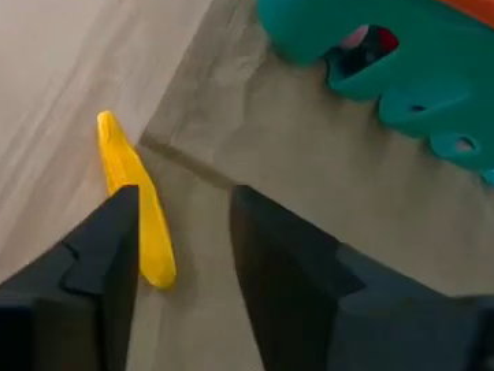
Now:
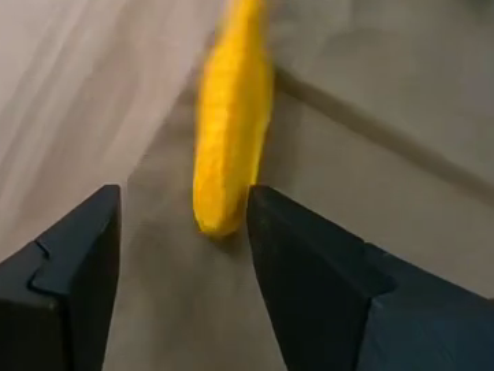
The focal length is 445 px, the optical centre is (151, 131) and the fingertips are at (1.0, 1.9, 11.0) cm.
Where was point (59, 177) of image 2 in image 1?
[26, 237]
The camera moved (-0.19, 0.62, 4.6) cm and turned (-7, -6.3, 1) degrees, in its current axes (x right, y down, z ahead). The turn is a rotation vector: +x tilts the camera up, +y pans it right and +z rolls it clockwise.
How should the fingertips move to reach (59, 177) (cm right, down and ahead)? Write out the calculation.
In image 1: (26, 237)
Lens distortion: small
Corrected for the turn = (26, 237) rotated by (7, 6.3, -1) degrees = (81, 181)
Parallax in x = 81 - 59 = 22 px
Pixels from centre = 81 - 151 = -70 px
Depth = (focal length · move right - pixels from centre · move ahead) / parallax = (445 · (-0.19) - (-70) · 4.6) / 22 = (-84.55 - (-322)) / 22 = 237.45 / 22 = 10.8 cm
Right of the camera = (x - centre x) · depth / focal length = (59 - 151) · 10.8 / 445 = -2.2 cm
Down from the camera = (y - centre y) · depth / focal length = (177 - 131) · 10.8 / 445 = 1.1 cm
From the fingertips = (right, down, depth) - fingertips = (-2.2, 1.1, 10.8) - (1.0, 1.9, 11.0) = (-3.2, -0.8, -0.2) cm
If I closed now, would that point be between the fingertips? maybe
